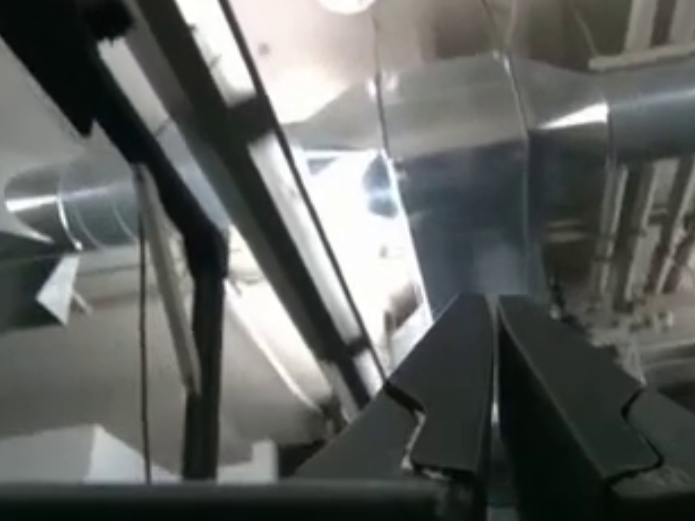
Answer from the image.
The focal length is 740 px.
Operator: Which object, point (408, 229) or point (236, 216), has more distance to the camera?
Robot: Point (408, 229).
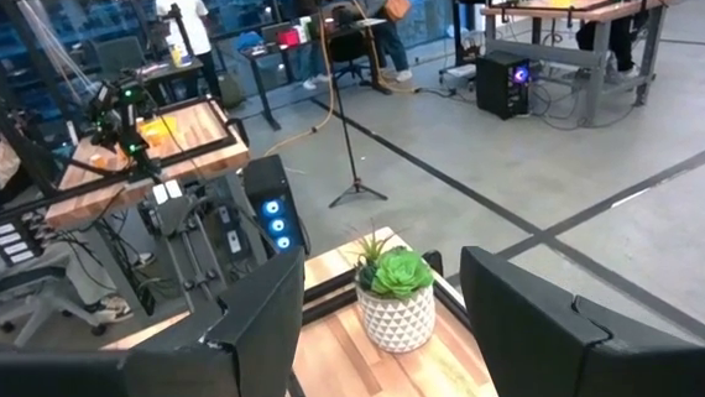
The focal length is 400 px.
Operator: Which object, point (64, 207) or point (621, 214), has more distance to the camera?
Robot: Point (621, 214).
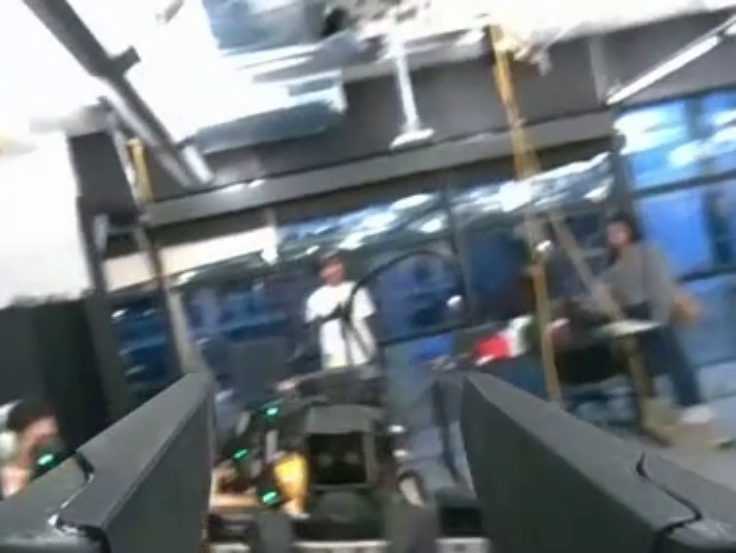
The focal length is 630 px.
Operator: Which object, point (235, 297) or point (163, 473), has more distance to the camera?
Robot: Point (235, 297).
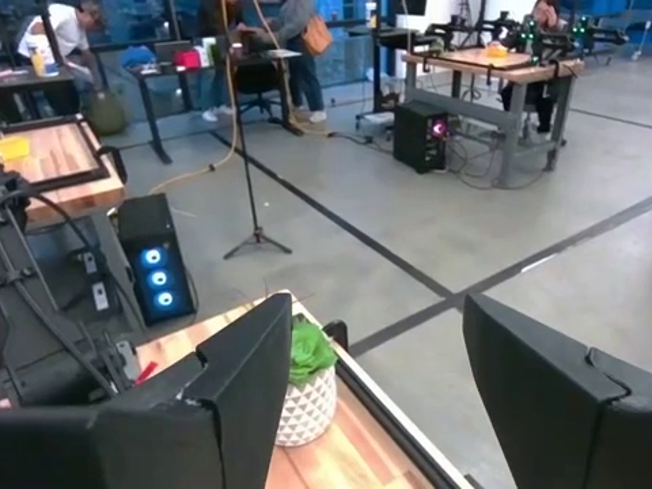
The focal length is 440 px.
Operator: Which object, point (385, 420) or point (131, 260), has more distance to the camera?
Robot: Point (131, 260).
